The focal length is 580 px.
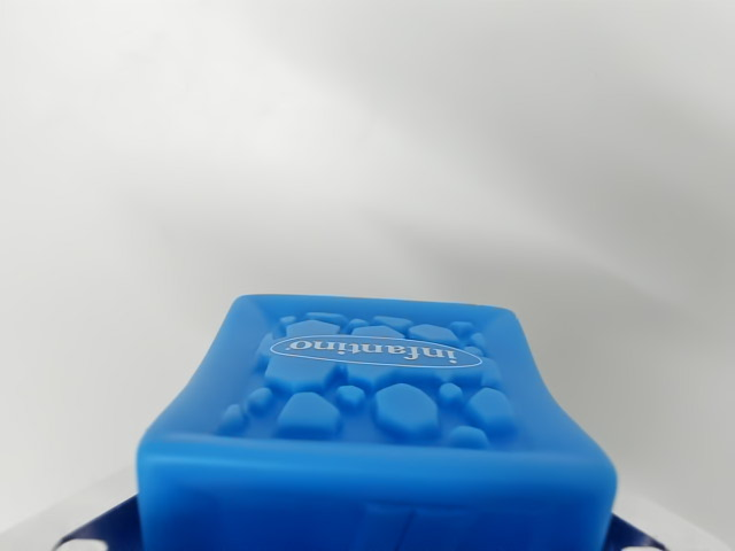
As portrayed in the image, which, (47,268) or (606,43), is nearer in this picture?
(606,43)

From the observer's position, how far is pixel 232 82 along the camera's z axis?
18.5 cm

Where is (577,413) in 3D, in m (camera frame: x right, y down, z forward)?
(0.075, 0.051, 0.218)

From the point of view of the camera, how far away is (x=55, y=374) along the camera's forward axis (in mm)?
215

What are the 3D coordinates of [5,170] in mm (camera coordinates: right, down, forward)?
(-123, -35, 193)

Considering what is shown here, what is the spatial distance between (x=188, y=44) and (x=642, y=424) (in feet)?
0.676

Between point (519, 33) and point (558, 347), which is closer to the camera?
point (519, 33)

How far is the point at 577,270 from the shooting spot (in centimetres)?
20.2

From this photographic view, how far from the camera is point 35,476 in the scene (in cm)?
22.7

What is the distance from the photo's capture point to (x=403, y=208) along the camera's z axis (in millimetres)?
196

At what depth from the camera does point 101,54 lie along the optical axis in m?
0.183

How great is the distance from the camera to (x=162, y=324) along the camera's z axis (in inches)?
8.21

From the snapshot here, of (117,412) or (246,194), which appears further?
(117,412)

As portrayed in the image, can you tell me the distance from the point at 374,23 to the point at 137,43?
74 mm

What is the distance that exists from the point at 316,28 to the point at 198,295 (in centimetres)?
9.8

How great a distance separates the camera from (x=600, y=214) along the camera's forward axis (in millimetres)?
196

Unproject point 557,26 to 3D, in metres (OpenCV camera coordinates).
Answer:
(0.055, -0.077, 0.180)

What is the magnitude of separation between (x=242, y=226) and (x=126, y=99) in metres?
0.053

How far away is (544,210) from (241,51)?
0.110 metres

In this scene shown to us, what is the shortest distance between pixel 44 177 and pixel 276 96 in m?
0.082

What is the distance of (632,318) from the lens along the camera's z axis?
207 mm
